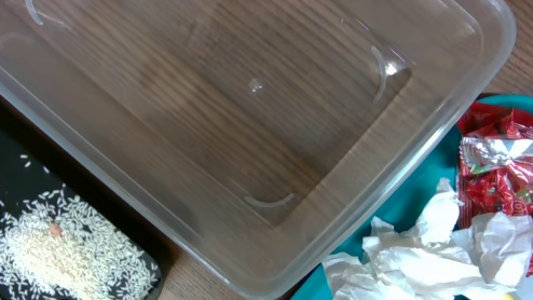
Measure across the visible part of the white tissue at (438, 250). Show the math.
Real size ≈ 12.9 cm
Edges: (333, 295), (521, 216)
Size in the image = √((521 - 333)² + (295 - 216)²) = 204 px
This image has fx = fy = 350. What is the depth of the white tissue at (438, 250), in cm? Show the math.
Depth = focal length × real size / size in the image = 350 × 12.9 / 204 = 22.1 cm
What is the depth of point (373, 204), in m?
0.17
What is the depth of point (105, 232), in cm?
30.0
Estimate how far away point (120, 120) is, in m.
0.28
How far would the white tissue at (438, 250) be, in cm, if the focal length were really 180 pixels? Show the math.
Depth = focal length × real size / size in the image = 180 × 12.9 / 204 = 11.4 cm
